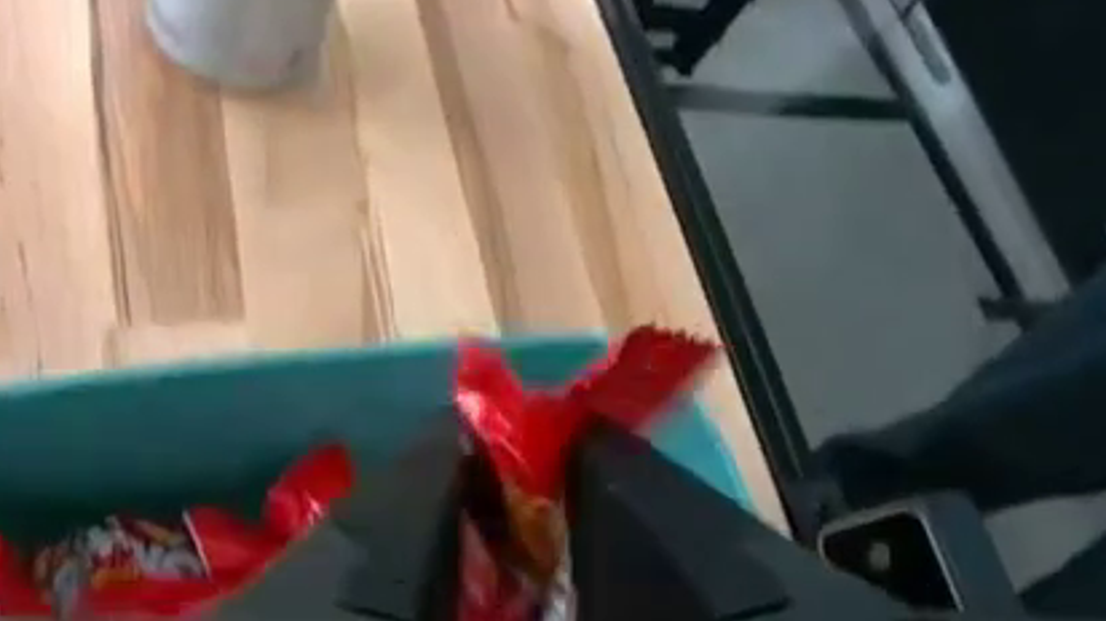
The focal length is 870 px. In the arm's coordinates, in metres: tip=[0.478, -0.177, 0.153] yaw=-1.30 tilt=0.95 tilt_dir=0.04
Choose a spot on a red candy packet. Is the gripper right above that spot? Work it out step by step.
Red candy packet: at (523, 480)
Where the gripper would land: (522, 453)
Offset right in the image ~ -0.003 m
Offset up in the image ~ -0.006 m
Image right, in the arm's axes = (cos(yaw), sin(yaw)) = (cos(-1.30), sin(-1.30)) = (0.267, -0.964)
Image up, in the arm's axes = (-sin(yaw), cos(yaw)) = (0.964, 0.267)
Move = offset right * image right + offset up * image up = -0.003 * (0.267, -0.964) + (-0.006) * (0.964, 0.267) = (-0.007, 0.001) m
Goal = tip + move = (0.478, -0.177) + (-0.007, 0.001) = (0.471, -0.176) m
Distance to move = sqrt((-0.007)**2 + 0.001**2) = 0.007 m
Lined up (within 0.02 m)? 0.007 < 0.02, so yes
